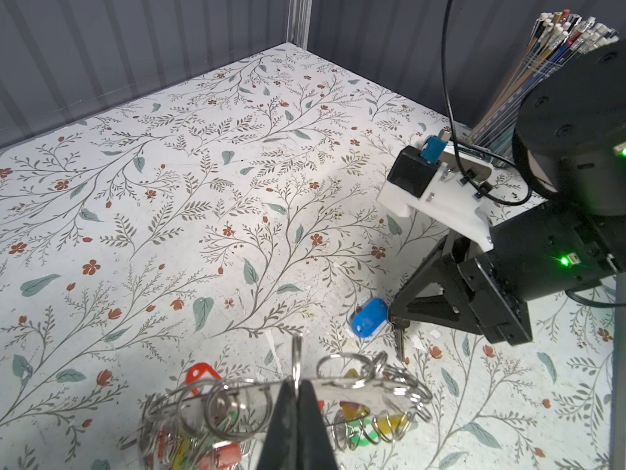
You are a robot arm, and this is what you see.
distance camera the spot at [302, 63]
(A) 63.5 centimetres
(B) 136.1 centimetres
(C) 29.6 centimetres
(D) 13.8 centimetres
A

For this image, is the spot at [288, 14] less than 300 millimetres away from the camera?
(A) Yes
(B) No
B

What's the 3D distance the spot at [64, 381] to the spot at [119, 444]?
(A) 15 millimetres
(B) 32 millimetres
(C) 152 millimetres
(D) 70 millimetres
D

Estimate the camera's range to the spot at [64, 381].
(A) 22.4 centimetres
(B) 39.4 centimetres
A

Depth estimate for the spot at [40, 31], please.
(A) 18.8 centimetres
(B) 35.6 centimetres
B

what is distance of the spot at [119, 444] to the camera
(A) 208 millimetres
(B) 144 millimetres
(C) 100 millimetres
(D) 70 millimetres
A

